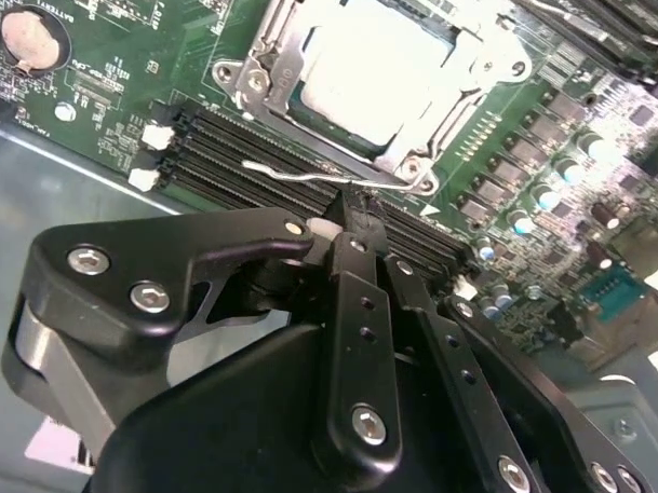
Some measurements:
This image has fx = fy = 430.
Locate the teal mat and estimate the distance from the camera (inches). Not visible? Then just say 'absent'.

absent

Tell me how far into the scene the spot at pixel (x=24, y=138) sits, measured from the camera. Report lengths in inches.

6.9 inches

